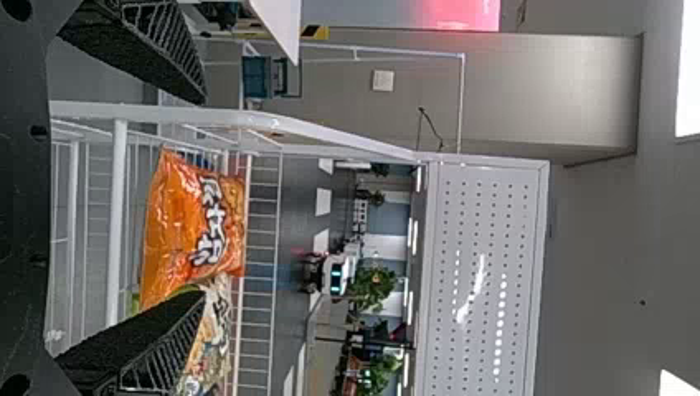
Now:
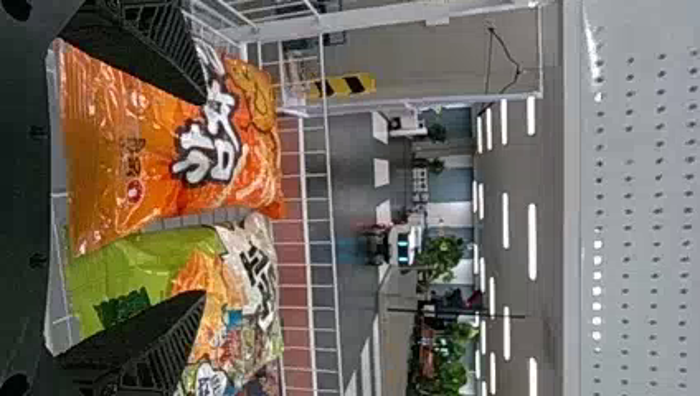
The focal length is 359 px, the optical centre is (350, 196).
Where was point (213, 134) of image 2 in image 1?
[213, 237]
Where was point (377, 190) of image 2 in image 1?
[317, 218]
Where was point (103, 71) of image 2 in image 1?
[163, 216]
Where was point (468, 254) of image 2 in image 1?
[398, 287]
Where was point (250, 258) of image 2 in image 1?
[218, 306]
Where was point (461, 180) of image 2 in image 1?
[399, 215]
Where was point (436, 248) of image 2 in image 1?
[369, 279]
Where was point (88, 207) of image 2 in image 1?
[148, 288]
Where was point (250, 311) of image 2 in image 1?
[215, 342]
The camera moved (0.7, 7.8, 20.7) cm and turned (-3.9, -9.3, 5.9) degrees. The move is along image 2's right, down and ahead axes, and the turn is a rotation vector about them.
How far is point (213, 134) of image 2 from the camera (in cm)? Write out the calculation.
Match in image 1: (213, 237)
Lens distortion: small
With the camera's turn undone = (213, 237) rotated by (3.9, 9.3, -5.9) degrees = (280, 221)
Parallax in y = 221 - 134 = 87 px
Pixels from centre = 221 - 196 = 25 px
Depth = (focal length · move down - pixels from centre · move ahead) / parallax = (359 · 7.8 - 25 · 20.7) / 87 = (2800.2 - 517.5) / 87 = 2282.7 / 87 = 26.2 cm
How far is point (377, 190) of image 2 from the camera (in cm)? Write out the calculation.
Match in image 1: (317, 218)
Lens distortion: small
With the camera's turn undone = (317, 218) rotated by (3.9, 9.3, -5.9) degrees = (377, 194)
Parallax in y = 194 - 190 = 4 px, too small to triangulate
Depth ≈ 684.3 cm
